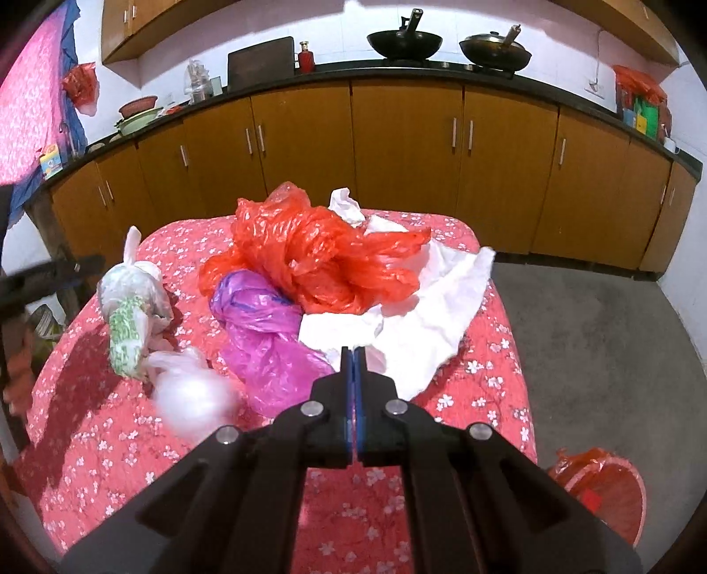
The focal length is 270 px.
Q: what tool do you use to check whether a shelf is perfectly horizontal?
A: a spirit level
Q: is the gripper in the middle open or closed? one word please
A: closed
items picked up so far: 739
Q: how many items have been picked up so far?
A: 739 items
Q: Please identify which of the green-printed wrapper near (126,340) and the spot at pixel (347,172) is nearest the camera.
A: the green-printed wrapper near (126,340)
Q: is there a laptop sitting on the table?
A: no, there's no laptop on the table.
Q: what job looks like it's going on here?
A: clearing up plastic bags
Q: Tell me how far into the scene the magenta bag near (269,348) sits, measured from the camera.
A: 159mm
